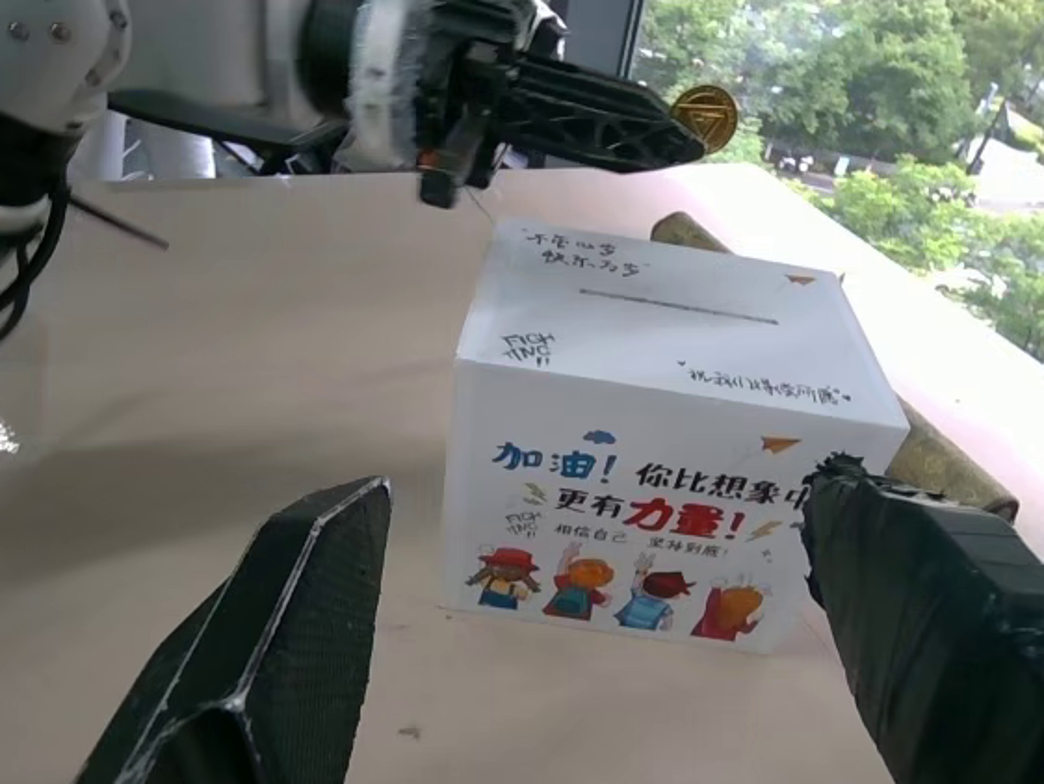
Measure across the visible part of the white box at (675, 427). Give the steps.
Actual span ≈ 18.8 cm
Opposite edges: (642, 635), (704, 251)
Span in the image = √((704 - 642)² + (635 - 251)²) = 389 px
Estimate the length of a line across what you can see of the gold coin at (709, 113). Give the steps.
Actual span ≈ 1.9 cm
Opposite edges: (692, 128), (730, 96)
Span in the image = √((730 - 692)² + (128 - 96)²) = 50 px
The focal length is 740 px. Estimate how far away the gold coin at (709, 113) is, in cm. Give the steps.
Distance = focal length × actual span / span in the image = 740 × 1.9 / 50 = 28.1 cm
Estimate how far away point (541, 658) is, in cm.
35.2
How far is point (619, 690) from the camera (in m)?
0.346
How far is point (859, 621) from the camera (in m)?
0.086
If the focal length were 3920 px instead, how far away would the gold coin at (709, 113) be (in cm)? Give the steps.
Distance = focal length × actual span / span in the image = 3920 × 1.9 / 50 = 149.0 cm
